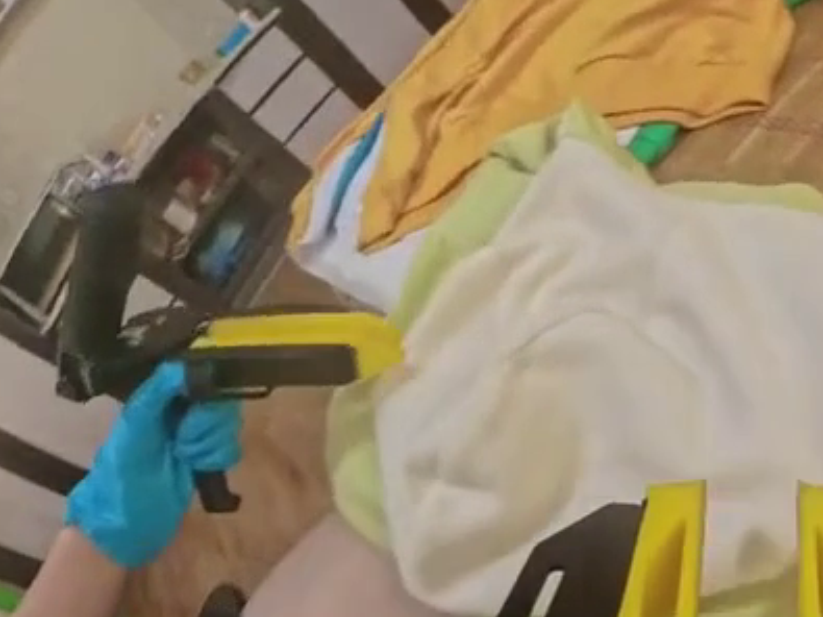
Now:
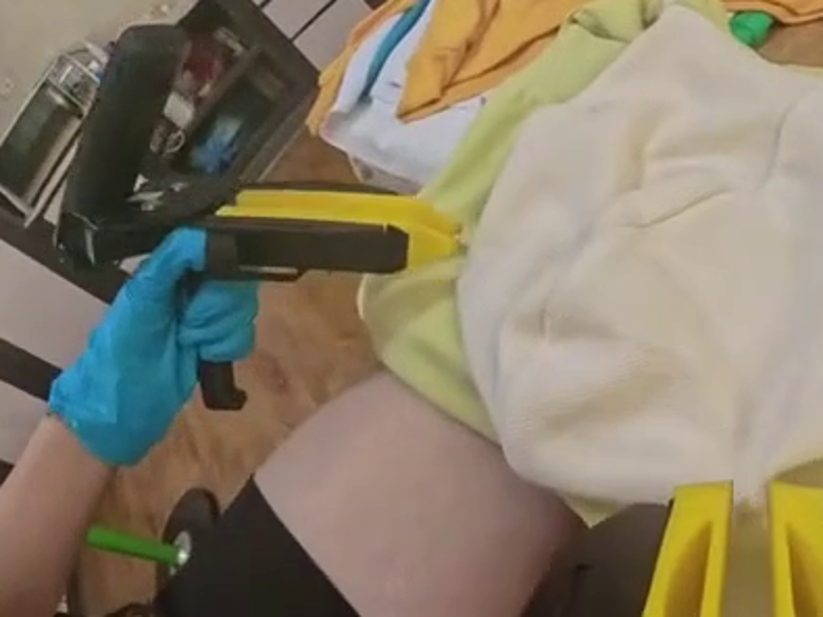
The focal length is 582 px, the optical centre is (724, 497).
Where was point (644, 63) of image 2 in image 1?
[543, 202]
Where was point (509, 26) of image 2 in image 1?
[448, 153]
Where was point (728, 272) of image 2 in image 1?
[608, 421]
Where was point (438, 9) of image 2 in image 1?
[387, 138]
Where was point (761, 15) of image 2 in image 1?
[665, 125]
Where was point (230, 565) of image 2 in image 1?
out of view
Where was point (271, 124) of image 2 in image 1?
[272, 228]
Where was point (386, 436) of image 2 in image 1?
[344, 580]
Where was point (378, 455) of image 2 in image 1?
[338, 597]
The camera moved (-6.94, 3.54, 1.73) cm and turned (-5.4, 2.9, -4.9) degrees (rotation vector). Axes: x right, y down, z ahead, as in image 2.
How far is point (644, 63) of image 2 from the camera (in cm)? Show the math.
Match in image 1: (543, 202)
Lens distortion: too large to triangulate
Depth ≈ 30.7 cm
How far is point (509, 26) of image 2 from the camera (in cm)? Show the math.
Match in image 1: (448, 153)
Lens distortion: too large to triangulate
Depth ≈ 45.4 cm
